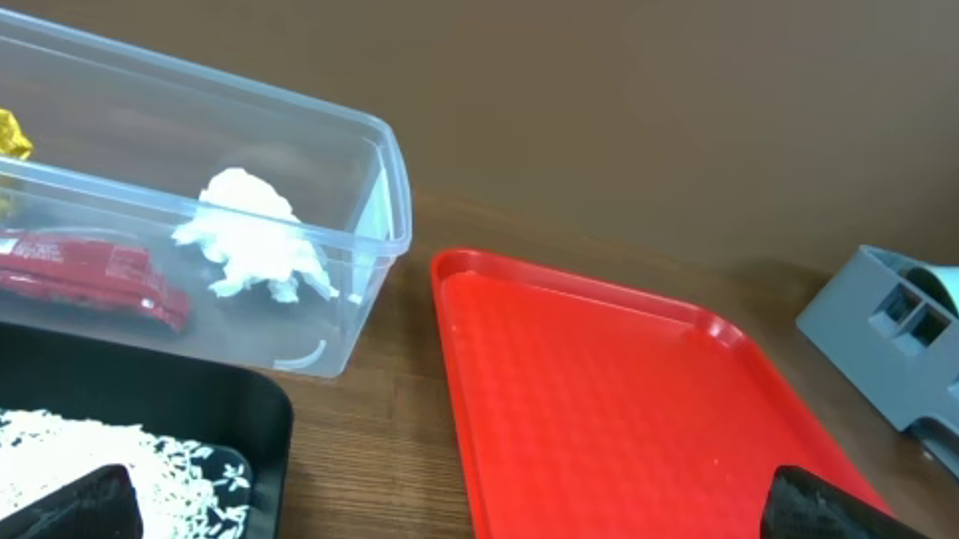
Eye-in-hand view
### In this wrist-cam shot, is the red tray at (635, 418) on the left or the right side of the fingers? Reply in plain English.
right

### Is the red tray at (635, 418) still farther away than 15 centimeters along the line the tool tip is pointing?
yes

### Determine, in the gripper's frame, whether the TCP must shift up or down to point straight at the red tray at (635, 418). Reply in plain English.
It's down in the gripper's frame.

